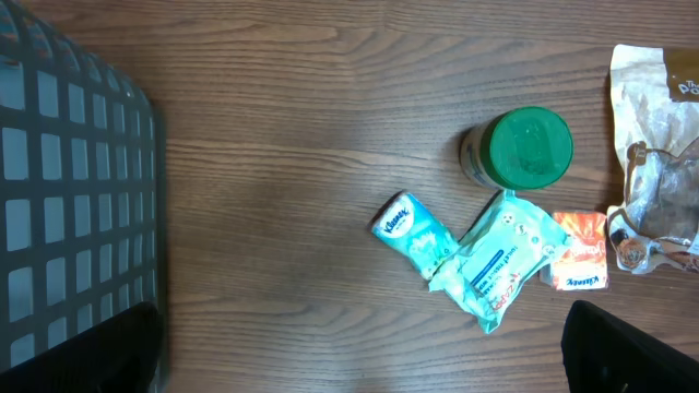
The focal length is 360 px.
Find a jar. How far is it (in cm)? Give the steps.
Position in the image: (516, 156)
Endpoints: (516, 109), (516, 189)
Apparent span = 189 − 109 = 80 px
Actual span ≈ 6.1 cm
Depth = focal length × actual span ÷ apparent span = 360 × 6.1 ÷ 80 = 27.4 cm
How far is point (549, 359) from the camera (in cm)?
36.5
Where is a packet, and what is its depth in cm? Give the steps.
Position in the image: (516, 240)
Endpoints: (461, 307), (542, 210)
Apparent span = √((542 − 461)² + (307 − 210)²) = 126 px
Actual span ≈ 12.1 cm
Depth = focal length × actual span ÷ apparent span = 360 × 12.1 ÷ 126 = 34.6 cm
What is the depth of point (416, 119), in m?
0.357
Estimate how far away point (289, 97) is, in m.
0.361
